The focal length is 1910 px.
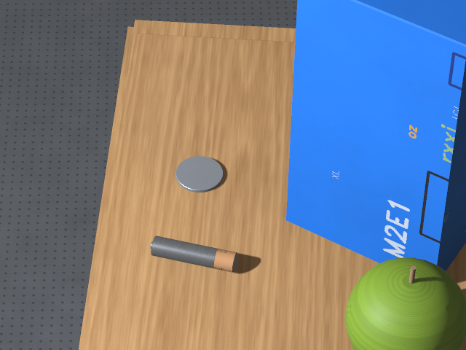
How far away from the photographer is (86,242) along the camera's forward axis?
262.6cm

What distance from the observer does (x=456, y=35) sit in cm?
86.2

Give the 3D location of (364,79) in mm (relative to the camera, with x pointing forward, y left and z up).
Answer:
(907, -63, 45)

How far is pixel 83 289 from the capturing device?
256.7cm

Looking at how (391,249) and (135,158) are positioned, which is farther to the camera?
(135,158)

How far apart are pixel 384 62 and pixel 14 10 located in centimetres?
211.1

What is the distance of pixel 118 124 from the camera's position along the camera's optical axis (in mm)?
1058

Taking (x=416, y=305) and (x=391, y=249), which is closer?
(x=416, y=305)

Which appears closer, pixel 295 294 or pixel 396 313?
pixel 396 313

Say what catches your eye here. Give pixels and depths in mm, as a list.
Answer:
- battery (194, 254): 981 mm

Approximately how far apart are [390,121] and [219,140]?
0.520ft

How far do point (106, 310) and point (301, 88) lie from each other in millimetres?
151

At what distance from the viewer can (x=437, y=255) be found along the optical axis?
3.151ft

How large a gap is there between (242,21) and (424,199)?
6.635ft

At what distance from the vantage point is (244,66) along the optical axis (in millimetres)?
1092

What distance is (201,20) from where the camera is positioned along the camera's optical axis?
2943mm

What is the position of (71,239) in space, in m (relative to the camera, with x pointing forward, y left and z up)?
(2.629, 0.222, -0.089)

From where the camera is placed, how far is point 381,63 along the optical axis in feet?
2.932
